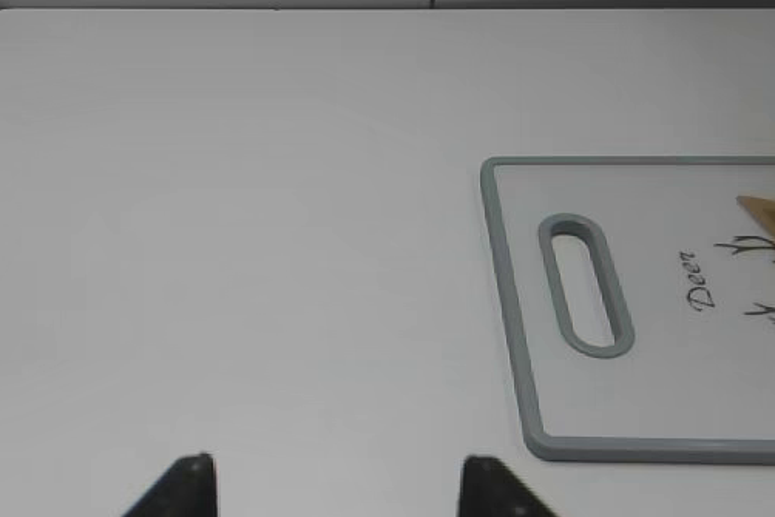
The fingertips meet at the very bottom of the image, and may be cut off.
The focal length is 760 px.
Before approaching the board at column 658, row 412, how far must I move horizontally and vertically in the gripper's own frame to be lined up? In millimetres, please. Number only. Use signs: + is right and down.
[167, 112]
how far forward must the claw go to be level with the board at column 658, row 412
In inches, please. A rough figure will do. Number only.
10
